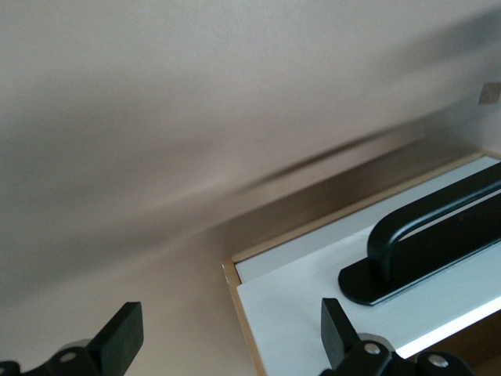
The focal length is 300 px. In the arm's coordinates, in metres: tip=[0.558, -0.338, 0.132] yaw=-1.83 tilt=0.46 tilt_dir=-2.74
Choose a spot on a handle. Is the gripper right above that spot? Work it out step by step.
Handle: pixel (435, 205)
Spot straight below the gripper: (198, 197)
Gap right in the image ≈ 0.155 m
Gap up in the image ≈ 0.024 m, after correcting for the viewing angle (in raw pixels, the point is below the landing spot)
Image right, in the arm's axes = (cos(yaw), sin(yaw)) = (cos(-1.83), sin(-1.83)) = (-0.256, -0.967)
Image up, in the arm's axes = (-sin(yaw), cos(yaw)) = (0.967, -0.256)
Move = gap right · image right + gap up · image up = 0.155 · (-0.256, -0.967) + 0.024 · (0.967, -0.256) = (-0.016, -0.156) m
Goal = tip + move = (0.558, -0.338) + (-0.016, -0.156) = (0.542, -0.494) m
Distance to move = √((-0.016)² + (-0.156)²) = 0.157 m
Lined up (within 0.02 m)? 0.157 ≥ 0.02, so no
